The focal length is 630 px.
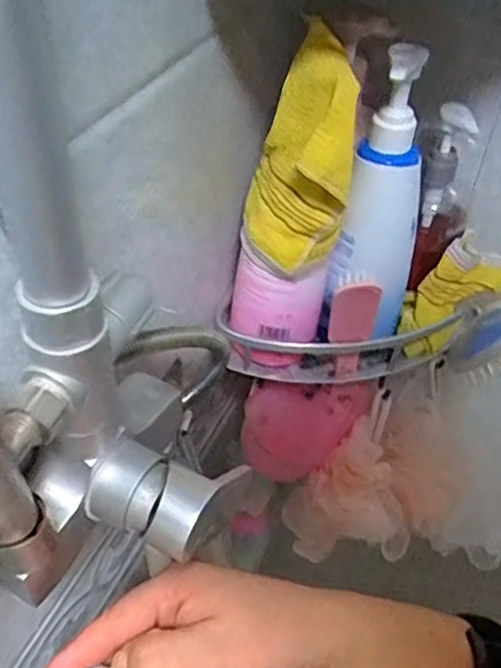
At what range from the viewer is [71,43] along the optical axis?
271 mm

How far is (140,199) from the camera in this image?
36.0 cm

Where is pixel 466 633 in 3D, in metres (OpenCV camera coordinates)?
(0.118, 0.163, 0.338)

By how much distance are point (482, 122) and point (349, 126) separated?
14.3cm

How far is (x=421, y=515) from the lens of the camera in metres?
0.557

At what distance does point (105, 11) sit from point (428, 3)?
7.75 inches

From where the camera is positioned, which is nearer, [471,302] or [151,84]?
[151,84]

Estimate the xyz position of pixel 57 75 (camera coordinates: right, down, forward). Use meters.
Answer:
(-0.080, -0.107, 0.267)

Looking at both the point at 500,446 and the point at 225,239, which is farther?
the point at 500,446

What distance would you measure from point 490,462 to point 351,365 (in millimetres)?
172

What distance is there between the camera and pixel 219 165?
1.459 feet

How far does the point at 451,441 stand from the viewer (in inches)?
22.44

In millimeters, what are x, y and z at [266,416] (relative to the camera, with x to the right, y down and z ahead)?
(14, 73, 550)

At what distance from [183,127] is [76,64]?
113 millimetres

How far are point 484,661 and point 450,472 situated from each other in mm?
240

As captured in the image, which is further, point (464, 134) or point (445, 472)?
point (445, 472)

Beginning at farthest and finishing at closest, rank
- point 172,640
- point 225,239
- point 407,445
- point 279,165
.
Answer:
1. point 407,445
2. point 225,239
3. point 279,165
4. point 172,640

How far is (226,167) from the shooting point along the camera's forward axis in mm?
458

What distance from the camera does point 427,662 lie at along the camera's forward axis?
32.2 centimetres

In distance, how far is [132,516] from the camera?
307mm

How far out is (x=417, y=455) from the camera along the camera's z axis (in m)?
0.555

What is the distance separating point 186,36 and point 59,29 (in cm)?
10.6

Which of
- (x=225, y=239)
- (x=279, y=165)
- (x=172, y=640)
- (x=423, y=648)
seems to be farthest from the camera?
(x=225, y=239)
